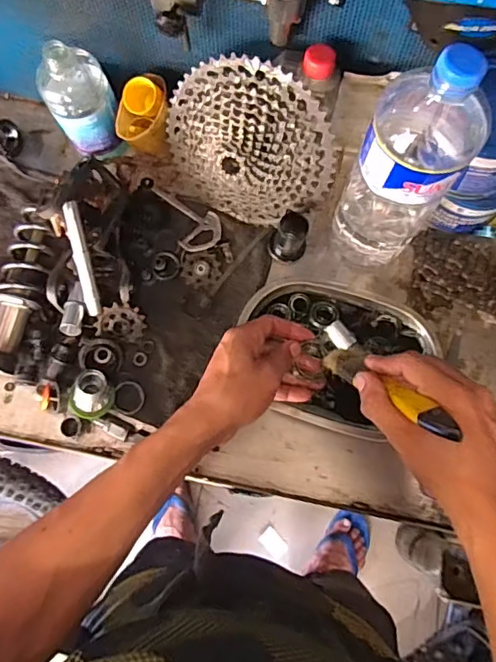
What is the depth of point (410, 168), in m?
0.46
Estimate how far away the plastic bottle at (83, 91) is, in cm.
61.5
